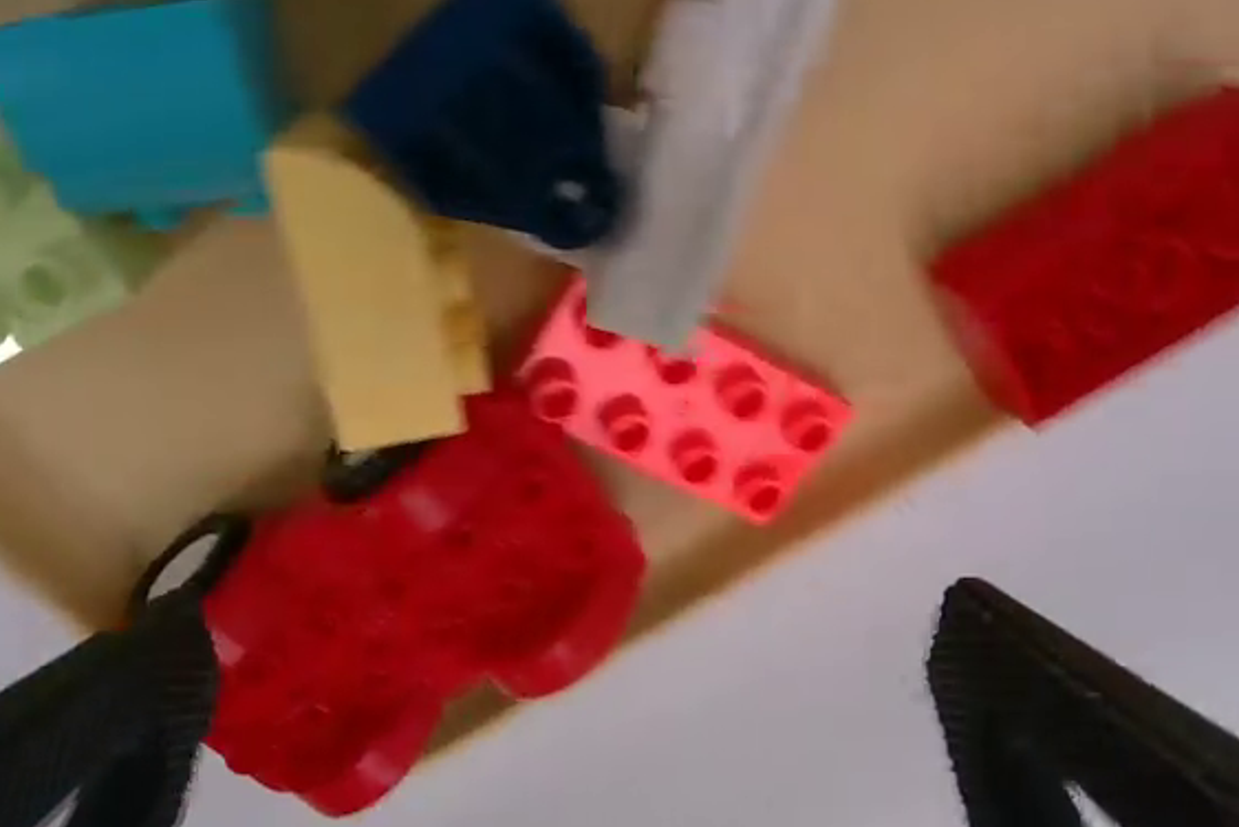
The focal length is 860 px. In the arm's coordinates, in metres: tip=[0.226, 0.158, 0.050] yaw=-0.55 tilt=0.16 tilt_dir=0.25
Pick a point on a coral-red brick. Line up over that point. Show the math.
Coral-red brick: at (684, 406)
Spot straight below the gripper: (530, 385)
Error right in the image ≈ 0.029 m
Error up in the image ≈ -0.008 m
Image right, in the arm's axes = (cos(yaw), sin(yaw)) = (cos(-0.55), sin(-0.55)) = (0.853, -0.523)
Image up, in the arm's axes = (-sin(yaw), cos(yaw)) = (0.523, 0.853)
Move = error right × image right + error up × image up = 0.029 × (0.853, -0.523) + (-0.008) × (0.523, 0.853) = (0.021, -0.022) m
Target = tip + move = (0.226, 0.158) + (0.021, -0.022) = (0.247, 0.136) m
Length of the move = √(0.021² + (-0.022)²) = 0.030 m
Lined up already (within 0.02 m)? 0.030 ≥ 0.02, so no
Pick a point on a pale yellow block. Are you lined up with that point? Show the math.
Pale yellow block: at (367, 296)
Spot straight below the gripper: (530, 385)
Error right in the image ≈ -0.025 m
Error up in the image ≈ 0.024 m
Image right, in the arm's axes = (cos(yaw), sin(yaw)) = (cos(-0.55), sin(-0.55)) = (0.853, -0.523)
Image up, in the arm's axes = (-sin(yaw), cos(yaw)) = (0.523, 0.853)
Move = error right × image right + error up × image up = -0.025 × (0.853, -0.523) + 0.024 × (0.523, 0.853) = (-0.009, 0.034) m
Target = tip + move = (0.226, 0.158) + (-0.009, 0.034) = (0.217, 0.192) m
Length of the move = √((-0.009)² + 0.034²) = 0.035 m
Lined up (within 0.02 m)? 0.035 ≥ 0.02, so no
